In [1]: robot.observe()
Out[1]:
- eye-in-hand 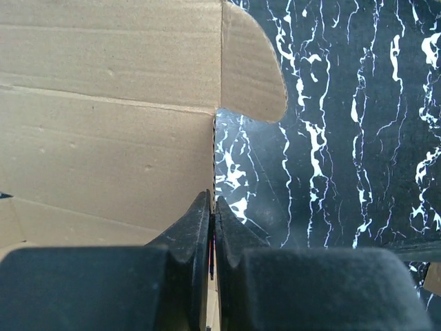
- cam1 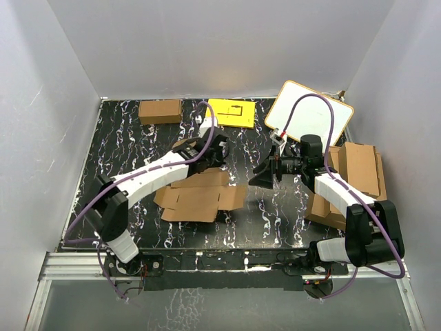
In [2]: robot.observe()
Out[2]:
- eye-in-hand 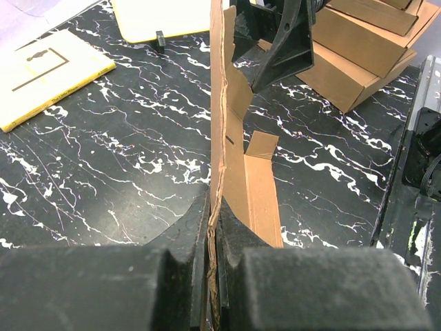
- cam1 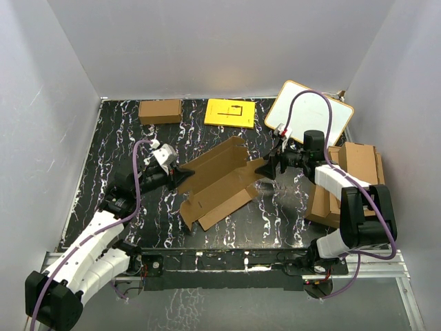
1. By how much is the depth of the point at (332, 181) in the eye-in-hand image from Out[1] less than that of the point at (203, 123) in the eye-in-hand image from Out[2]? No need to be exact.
0.15 m
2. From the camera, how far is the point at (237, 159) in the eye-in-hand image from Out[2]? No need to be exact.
0.38 m
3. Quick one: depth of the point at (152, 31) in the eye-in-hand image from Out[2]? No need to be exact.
0.52 m
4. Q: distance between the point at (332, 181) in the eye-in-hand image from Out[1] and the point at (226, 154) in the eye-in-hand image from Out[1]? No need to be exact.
0.13 m
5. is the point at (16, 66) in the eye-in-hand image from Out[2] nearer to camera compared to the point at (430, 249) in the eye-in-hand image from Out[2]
no
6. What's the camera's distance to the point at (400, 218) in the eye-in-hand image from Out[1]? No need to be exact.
0.34 m
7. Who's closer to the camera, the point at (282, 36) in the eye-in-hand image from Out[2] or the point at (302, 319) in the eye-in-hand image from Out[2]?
the point at (302, 319) in the eye-in-hand image from Out[2]
